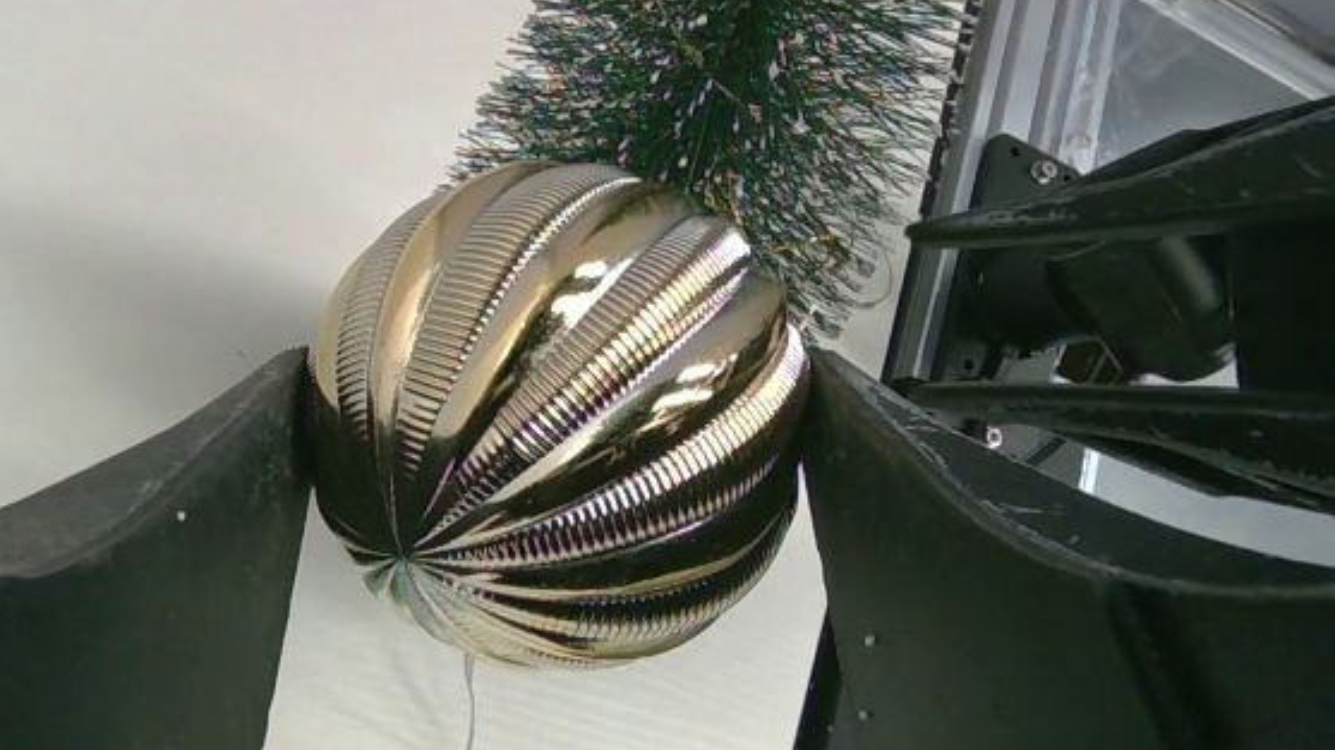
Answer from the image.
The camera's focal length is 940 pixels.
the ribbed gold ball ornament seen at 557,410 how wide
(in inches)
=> 3in.
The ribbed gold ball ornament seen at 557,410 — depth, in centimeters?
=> 11cm.
